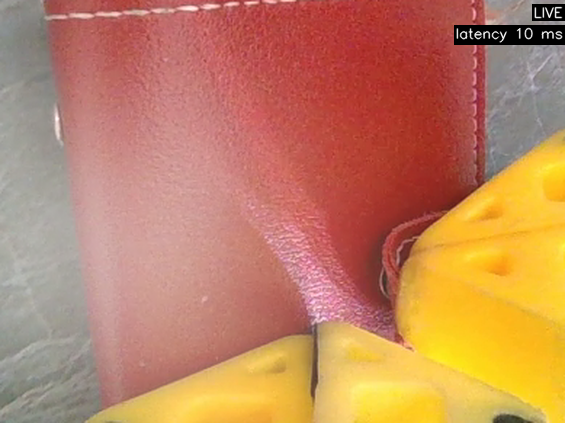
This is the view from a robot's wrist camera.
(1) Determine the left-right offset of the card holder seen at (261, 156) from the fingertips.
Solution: 8mm left.
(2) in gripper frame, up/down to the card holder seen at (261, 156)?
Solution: 35mm up.
